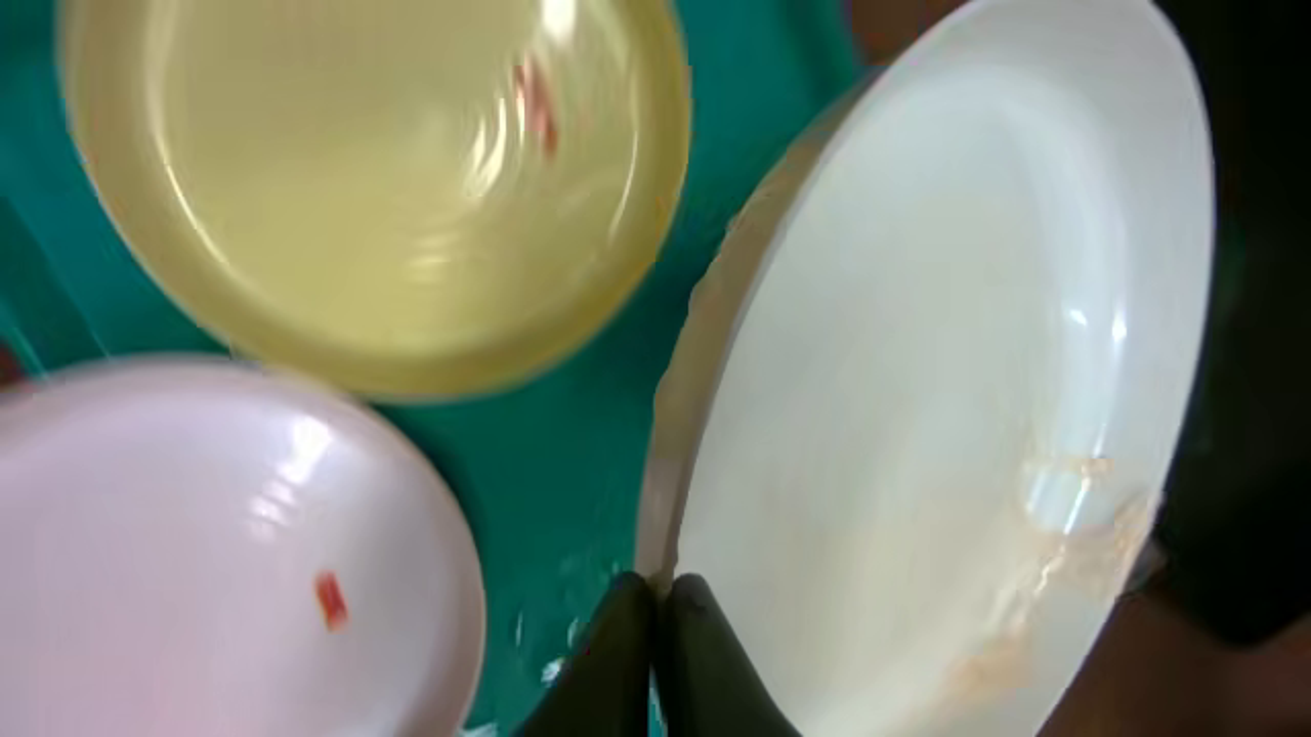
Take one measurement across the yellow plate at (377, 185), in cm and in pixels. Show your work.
Physical size ≈ 18.6 cm
Edge pixels: (101, 200), (677, 200)
Apparent size = 677 - 101 = 576 px
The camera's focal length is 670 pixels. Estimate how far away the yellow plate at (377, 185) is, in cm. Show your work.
Depth = focal length · physical size / apparent size = 670 · 18.6 / 576 = 21.6 cm
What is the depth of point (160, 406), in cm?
21.2
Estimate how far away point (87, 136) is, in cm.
19.9
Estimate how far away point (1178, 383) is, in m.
0.174
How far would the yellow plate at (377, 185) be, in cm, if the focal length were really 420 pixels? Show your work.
Depth = focal length · physical size / apparent size = 420 · 18.6 / 576 = 13.6 cm
